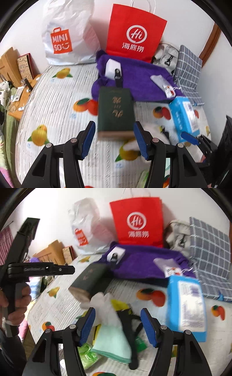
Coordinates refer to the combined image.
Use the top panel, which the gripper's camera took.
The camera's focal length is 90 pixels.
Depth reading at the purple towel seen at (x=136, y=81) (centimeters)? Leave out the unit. 33.6
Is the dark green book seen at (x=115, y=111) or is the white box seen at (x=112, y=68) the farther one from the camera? white box
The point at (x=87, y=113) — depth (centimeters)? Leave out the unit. 23.4
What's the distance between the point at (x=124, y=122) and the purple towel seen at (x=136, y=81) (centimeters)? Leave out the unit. 21.2
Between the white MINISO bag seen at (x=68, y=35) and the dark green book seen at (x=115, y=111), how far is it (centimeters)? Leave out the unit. 27.4
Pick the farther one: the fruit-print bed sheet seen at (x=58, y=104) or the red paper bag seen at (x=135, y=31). red paper bag
